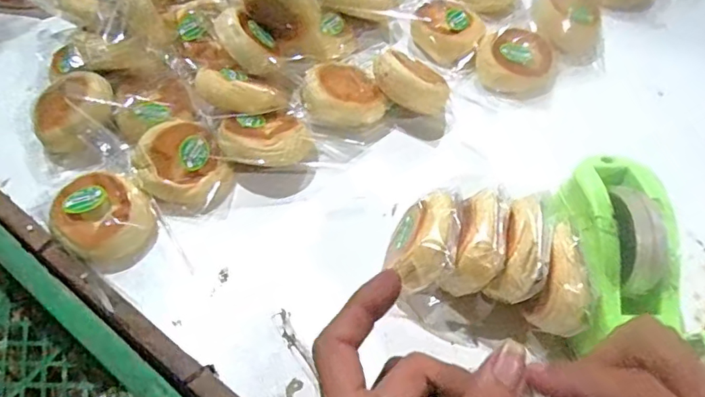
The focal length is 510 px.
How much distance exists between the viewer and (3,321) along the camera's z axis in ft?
1.56

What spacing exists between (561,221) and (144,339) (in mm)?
369

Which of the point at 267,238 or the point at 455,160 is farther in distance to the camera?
the point at 455,160

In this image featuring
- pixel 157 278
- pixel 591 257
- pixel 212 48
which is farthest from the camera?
pixel 212 48

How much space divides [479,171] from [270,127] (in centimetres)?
23.1

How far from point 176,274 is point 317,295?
13.5cm

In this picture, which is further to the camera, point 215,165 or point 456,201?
point 215,165

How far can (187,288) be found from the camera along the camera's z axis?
0.48 m

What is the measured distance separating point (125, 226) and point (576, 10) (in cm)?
58.9

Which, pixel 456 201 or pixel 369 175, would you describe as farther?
pixel 369 175

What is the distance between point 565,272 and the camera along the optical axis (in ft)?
1.34

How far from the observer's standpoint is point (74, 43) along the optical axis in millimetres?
561

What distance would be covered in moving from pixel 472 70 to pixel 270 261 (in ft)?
1.13

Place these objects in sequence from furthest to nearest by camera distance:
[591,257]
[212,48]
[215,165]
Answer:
[212,48], [215,165], [591,257]

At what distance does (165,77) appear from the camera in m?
0.58

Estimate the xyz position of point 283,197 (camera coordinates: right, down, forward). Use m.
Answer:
(-0.073, -0.001, 0.541)

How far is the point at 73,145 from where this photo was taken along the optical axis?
0.55 m

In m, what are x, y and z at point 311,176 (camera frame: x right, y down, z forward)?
(-0.044, -0.024, 0.551)

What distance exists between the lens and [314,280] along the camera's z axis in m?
0.49

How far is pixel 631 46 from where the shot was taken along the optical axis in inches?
26.91

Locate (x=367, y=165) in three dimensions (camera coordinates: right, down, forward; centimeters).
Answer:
(1.6, -3.5, 55.1)

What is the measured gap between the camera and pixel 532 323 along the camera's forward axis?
435 millimetres

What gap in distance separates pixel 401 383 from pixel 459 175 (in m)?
0.36
